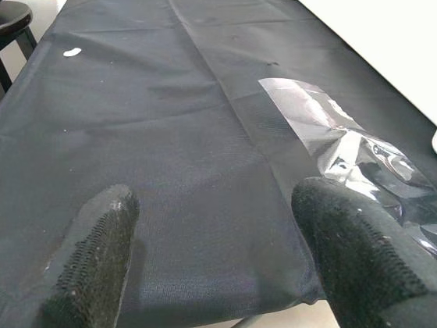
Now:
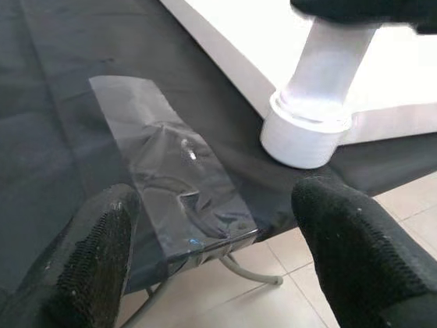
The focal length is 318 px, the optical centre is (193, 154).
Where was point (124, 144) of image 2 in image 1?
[311, 145]
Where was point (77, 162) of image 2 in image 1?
[267, 159]
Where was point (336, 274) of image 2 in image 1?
on the gripper
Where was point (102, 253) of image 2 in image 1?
on the gripper
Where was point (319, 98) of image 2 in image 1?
out of view
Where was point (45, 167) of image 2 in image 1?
[237, 161]
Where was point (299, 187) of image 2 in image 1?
on the gripper
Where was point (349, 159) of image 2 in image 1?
out of view
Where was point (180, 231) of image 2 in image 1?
hidden
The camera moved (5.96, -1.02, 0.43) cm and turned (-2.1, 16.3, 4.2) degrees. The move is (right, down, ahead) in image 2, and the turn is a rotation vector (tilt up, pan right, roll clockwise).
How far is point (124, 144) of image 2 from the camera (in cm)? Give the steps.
In image 1: (311, 145)
Lens distortion: small
Without the rotation = (311, 145) rotated by (2.1, -16.3, -4.2) degrees = (214, 129)
Parallax in x = 214 - 124 = 90 px
Pixels from centre = 214 - 193 = 21 px
Depth = (focal length * move right - pixels from centre * move ahead) / parallax = (318 * 5.96 - 21 * 0.43) / 90 = (1895.28 - 9.03) / 90 = 1886.25 / 90 = 21.0 cm
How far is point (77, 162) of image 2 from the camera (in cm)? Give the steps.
In image 1: (267, 159)
Lens distortion: small
Without the rotation = (267, 159) rotated by (2.1, -16.3, -4.2) degrees = (175, 145)
Parallax in x = 175 - 77 = 98 px
Pixels from centre = 175 - 193 = -18 px
Depth = (focal length * move right - pixels from centre * move ahead) / parallax = (318 * 5.96 - (-18) * 0.43) / 98 = (1895.28 - (-7.74)) / 98 = 1903.02 / 98 = 19.4 cm
